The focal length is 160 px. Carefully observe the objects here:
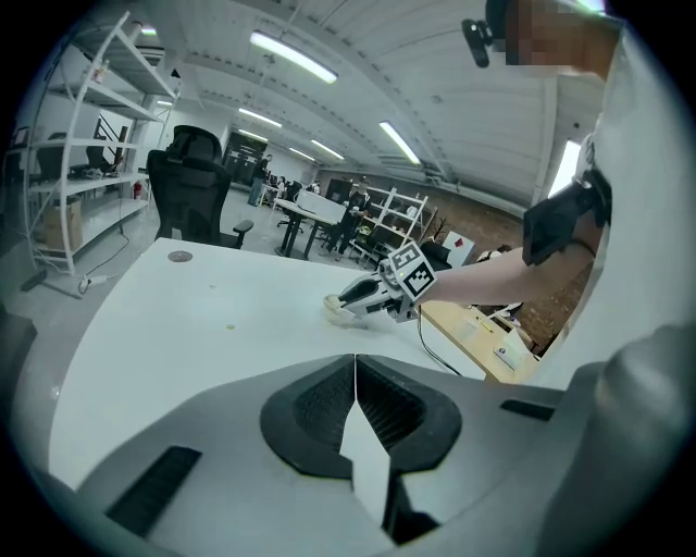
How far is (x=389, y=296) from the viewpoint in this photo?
0.983 feet

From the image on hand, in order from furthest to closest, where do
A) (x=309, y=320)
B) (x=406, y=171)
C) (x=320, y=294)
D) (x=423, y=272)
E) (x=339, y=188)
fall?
(x=339, y=188) → (x=406, y=171) → (x=320, y=294) → (x=309, y=320) → (x=423, y=272)

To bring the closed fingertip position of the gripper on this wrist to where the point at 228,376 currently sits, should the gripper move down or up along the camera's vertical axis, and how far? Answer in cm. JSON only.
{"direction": "down", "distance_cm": 7.0}

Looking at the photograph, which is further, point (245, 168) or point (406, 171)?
point (245, 168)

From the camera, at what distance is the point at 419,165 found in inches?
130.79

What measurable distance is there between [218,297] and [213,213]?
671 mm

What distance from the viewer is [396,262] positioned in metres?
0.305

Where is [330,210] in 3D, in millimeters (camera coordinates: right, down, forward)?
(-308, -936, 2275)

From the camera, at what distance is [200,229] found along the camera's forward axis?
0.654 metres

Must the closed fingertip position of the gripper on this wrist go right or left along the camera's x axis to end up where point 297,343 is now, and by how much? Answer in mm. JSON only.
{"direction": "left", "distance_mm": 97}

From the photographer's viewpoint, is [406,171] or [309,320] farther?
[406,171]

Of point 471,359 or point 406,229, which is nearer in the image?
point 471,359

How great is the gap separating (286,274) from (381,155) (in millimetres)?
4557

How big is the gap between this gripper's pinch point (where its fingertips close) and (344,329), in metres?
0.237

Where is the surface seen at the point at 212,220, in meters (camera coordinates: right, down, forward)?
(-0.695, -0.276, 0.659)

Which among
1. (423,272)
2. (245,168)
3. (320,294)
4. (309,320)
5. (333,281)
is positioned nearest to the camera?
(423,272)

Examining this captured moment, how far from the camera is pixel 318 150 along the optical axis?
486.0 centimetres

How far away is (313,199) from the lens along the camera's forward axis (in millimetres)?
2114

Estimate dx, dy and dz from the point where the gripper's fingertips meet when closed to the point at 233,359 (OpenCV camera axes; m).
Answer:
(-0.164, 0.058, 0.066)

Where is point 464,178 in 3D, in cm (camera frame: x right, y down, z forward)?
(258.5, -220.0, 300.5)

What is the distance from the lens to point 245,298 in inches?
11.12

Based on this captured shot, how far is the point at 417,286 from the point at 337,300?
15.8 cm

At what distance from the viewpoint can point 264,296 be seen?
31.6 cm

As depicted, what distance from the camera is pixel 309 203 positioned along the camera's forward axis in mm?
2127

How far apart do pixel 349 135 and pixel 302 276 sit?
174.54 inches

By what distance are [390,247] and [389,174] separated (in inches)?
99.93

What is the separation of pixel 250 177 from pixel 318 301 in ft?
24.170
